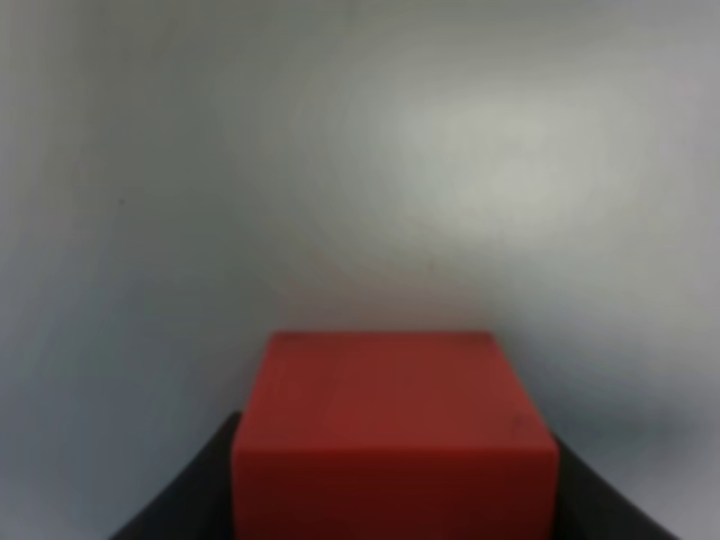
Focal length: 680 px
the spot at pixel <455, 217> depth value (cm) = 12.4
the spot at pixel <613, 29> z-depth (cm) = 11.4
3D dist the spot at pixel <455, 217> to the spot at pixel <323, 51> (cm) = 3.7
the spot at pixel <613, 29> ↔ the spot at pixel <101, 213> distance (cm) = 9.4
